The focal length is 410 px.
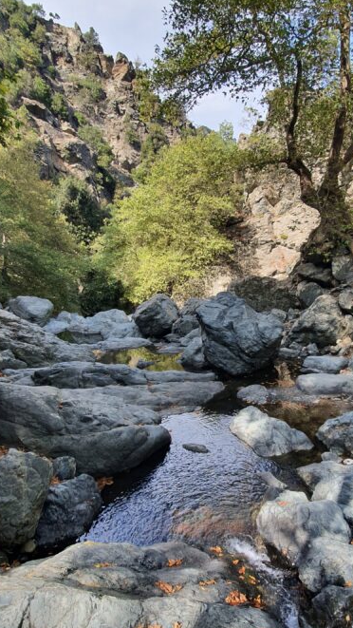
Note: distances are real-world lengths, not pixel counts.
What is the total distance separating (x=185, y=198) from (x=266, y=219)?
7.17m

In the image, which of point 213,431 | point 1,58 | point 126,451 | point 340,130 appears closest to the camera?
point 126,451

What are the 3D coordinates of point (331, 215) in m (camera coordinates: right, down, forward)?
(7.77, -4.81, 20.34)

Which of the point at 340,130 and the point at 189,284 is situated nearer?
the point at 340,130

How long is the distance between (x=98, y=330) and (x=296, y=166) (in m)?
15.5

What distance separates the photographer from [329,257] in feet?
68.3

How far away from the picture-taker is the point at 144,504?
7.36 meters

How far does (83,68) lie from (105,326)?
78.3 metres

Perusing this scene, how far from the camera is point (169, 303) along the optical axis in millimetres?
28067

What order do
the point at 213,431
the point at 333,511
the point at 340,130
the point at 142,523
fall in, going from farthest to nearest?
the point at 340,130 > the point at 213,431 > the point at 142,523 > the point at 333,511

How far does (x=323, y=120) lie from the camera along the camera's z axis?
2028cm

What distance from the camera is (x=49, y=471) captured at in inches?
251

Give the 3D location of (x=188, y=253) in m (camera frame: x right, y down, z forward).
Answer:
(1.03, -4.52, 32.48)

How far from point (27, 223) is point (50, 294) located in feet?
16.5

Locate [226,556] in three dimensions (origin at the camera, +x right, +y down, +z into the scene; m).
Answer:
(0.74, 3.65, 5.69)

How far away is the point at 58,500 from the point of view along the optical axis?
658cm

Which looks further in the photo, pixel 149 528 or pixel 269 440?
pixel 269 440

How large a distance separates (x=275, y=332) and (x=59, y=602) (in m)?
12.9

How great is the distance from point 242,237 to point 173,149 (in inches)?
407

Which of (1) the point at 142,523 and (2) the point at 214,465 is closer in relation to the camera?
(1) the point at 142,523

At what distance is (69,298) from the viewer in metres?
32.7

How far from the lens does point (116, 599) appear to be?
3716 mm

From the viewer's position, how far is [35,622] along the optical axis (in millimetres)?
3308
